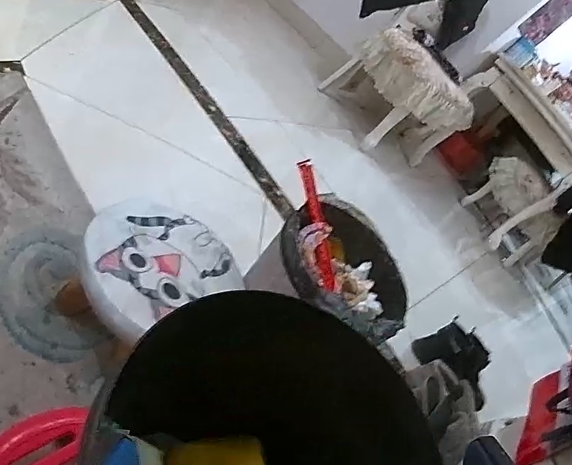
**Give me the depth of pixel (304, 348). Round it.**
0.26 m

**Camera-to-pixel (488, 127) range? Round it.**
3.09 m

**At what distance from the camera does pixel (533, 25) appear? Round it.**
2.02 m

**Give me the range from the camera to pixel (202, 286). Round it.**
0.63 m

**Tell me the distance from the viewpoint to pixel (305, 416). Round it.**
0.28 m

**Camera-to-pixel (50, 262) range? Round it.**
0.69 m

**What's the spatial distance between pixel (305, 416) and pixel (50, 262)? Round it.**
0.60 m

